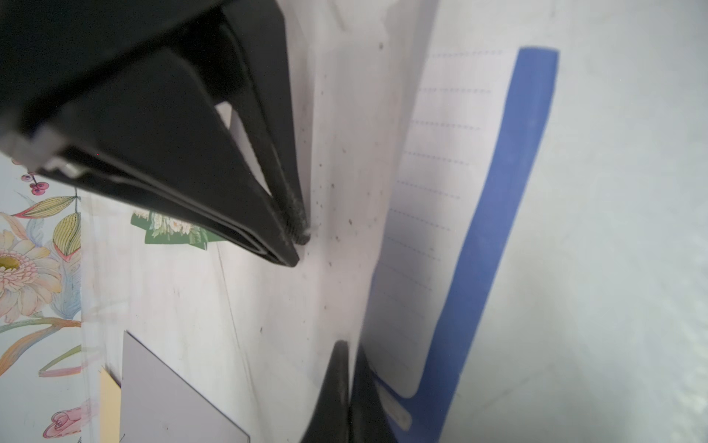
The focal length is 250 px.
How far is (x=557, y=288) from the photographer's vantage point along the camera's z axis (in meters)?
0.064

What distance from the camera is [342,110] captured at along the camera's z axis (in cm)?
9.9

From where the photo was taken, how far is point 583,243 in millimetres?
61

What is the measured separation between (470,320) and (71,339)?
63.5cm

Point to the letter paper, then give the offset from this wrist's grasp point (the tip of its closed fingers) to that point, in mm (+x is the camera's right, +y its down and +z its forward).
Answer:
[433,199], offset (27, -55, -15)

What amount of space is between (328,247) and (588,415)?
0.288ft

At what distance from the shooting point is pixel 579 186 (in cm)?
6.1

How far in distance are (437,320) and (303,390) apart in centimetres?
7.6

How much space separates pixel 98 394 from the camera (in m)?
0.333

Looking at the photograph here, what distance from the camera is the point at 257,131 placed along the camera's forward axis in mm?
69

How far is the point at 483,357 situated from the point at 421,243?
1.42 inches

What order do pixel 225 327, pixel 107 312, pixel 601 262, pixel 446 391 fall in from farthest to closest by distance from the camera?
pixel 107 312 → pixel 225 327 → pixel 446 391 → pixel 601 262

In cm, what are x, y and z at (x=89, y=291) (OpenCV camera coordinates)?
(-36.9, 10.1, 34.9)

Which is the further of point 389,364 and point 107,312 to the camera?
point 107,312

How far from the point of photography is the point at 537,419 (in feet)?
0.218

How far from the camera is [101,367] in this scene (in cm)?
32.0

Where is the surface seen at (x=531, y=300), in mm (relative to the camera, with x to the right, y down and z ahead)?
(49, 21, 67)

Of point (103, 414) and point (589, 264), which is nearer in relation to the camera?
point (589, 264)
